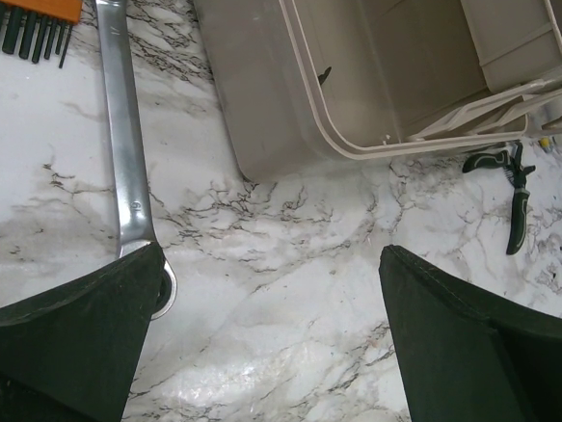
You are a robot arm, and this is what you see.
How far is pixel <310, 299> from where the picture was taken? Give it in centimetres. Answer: 27.7
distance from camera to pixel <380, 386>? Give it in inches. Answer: 11.6
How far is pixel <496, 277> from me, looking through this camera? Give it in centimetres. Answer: 42.0
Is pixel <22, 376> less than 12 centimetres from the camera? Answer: Yes
